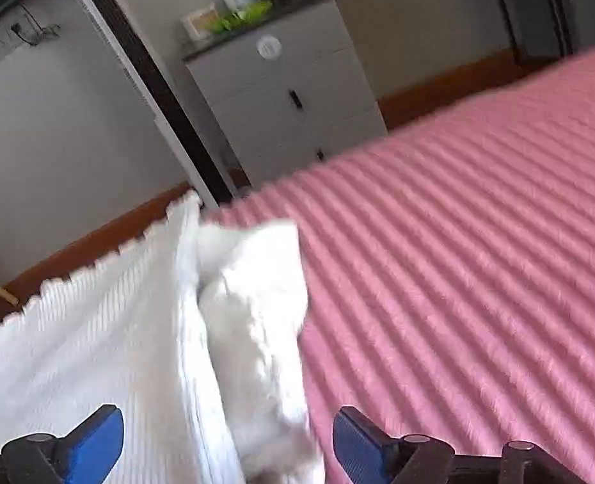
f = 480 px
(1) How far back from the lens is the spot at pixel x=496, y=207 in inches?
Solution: 8.8
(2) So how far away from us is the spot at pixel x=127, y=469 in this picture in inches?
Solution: 6.9
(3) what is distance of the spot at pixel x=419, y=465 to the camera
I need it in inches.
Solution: 3.2
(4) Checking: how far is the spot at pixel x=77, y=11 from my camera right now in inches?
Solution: 52.0
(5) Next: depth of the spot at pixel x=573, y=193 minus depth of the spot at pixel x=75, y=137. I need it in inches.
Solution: -52.1
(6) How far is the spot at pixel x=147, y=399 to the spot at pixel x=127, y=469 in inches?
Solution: 1.4
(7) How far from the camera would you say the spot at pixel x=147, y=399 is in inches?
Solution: 8.0
